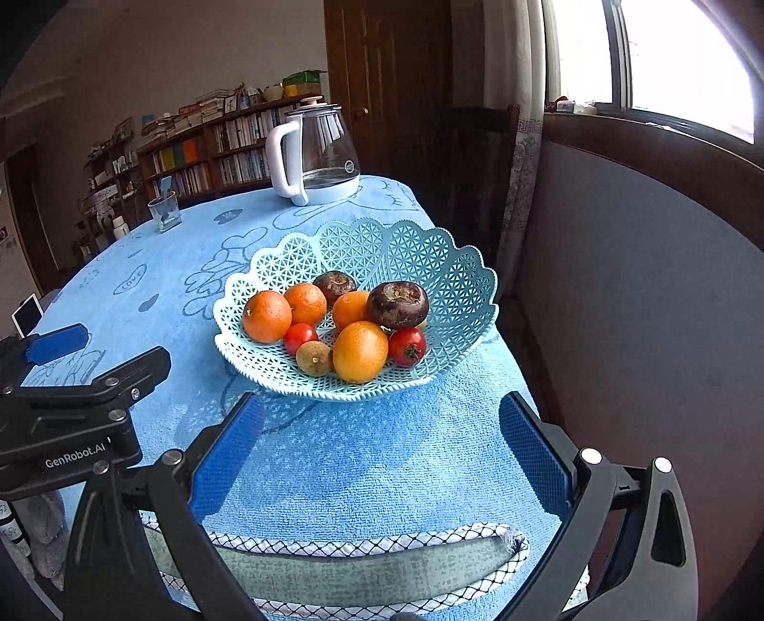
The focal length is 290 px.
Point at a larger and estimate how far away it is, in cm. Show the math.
Position in the image: (397, 305)
Endpoints: (367, 305), (429, 305)
Span in pixels = 429 - 367 = 62 px
True span ≈ 4.3 cm
Distance from the camera = focal length × true span / span in pixels = 290 × 4.3 / 62 = 20.1 cm
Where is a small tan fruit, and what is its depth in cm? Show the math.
Position in the image: (314, 357)
Endpoints: (312, 340), (315, 376)
Span in pixels = √((315 - 312)² + (376 - 340)²) = 36 px
True span ≈ 2.5 cm
Distance from the camera = focal length × true span / span in pixels = 290 × 2.5 / 36 = 20.1 cm
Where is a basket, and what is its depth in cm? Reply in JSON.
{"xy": [430, 268], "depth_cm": 27.2}
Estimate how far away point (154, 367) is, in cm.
11.3
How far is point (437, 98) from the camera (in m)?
1.463
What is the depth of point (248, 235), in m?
0.416
